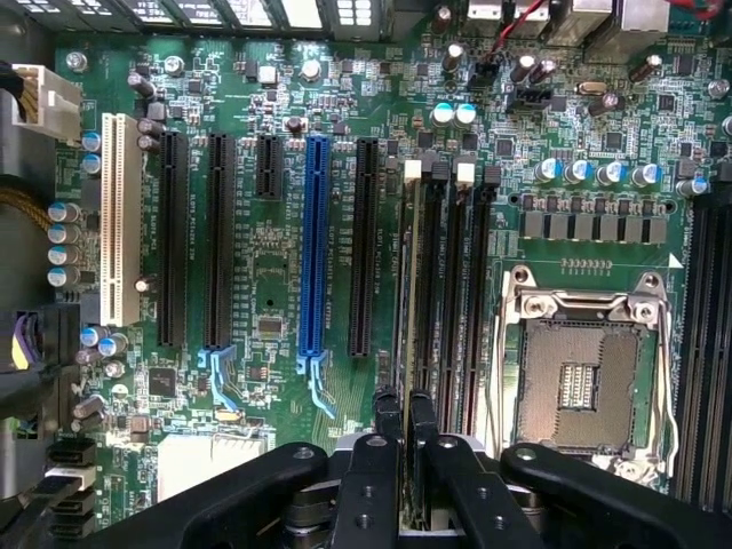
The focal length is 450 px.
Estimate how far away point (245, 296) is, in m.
0.195
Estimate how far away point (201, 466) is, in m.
0.194
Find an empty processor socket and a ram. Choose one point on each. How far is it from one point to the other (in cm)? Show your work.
Empty processor socket: at (579, 384), depth ~ 19.3 cm
Ram: at (407, 297), depth ~ 19.1 cm
Difference in the image plane ~ 8.3 cm
Depth difference = 19.3 - 19.1 = 0.2 cm
Total distance = sqrt(difference in the image plane**2 + depth difference**2) = sqrt(8.3**2 + 0.2**2) = 8.3 cm
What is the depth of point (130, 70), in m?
0.189
